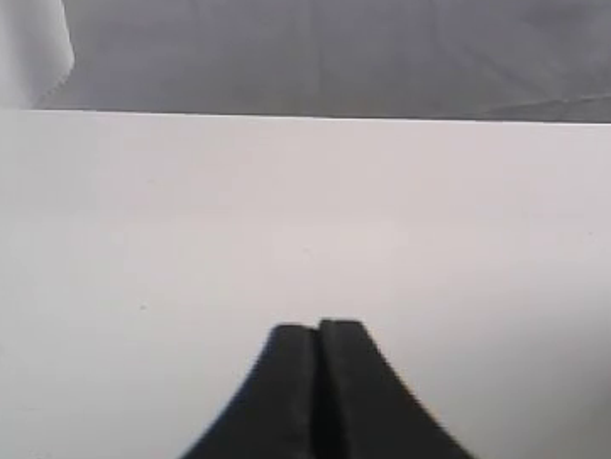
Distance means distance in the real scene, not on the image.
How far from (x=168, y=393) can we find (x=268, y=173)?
0.740 ft

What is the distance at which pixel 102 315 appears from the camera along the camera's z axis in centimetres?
45.4

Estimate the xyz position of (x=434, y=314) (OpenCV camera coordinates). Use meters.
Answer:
(0.068, 0.045, 0.442)

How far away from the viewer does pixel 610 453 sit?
36.0 cm

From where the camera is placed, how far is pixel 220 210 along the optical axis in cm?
54.6

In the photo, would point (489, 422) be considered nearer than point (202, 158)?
Yes

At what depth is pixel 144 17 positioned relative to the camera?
0.900 m

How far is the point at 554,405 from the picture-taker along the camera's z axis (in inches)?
15.07

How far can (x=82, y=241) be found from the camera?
0.521m

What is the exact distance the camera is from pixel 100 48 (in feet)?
3.005

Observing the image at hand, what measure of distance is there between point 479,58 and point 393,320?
1.811ft

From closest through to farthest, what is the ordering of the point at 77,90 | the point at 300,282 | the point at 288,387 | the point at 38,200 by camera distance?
the point at 288,387 < the point at 300,282 < the point at 38,200 < the point at 77,90

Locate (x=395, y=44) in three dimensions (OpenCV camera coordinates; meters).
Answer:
(0.099, -0.203, 0.910)

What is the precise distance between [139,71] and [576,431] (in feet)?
2.269

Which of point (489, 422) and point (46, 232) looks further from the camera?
point (46, 232)

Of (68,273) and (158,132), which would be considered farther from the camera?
(158,132)

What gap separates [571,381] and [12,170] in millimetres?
416

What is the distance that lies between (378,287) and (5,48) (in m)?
0.571

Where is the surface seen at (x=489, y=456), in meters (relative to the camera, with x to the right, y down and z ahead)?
(0.079, 0.096, 0.361)

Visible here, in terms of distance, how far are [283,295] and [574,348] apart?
15.4cm

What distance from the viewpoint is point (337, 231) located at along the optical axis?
20.40 inches

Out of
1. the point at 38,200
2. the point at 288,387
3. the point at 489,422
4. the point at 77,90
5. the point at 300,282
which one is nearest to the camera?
the point at 288,387

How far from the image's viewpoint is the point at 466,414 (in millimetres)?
380
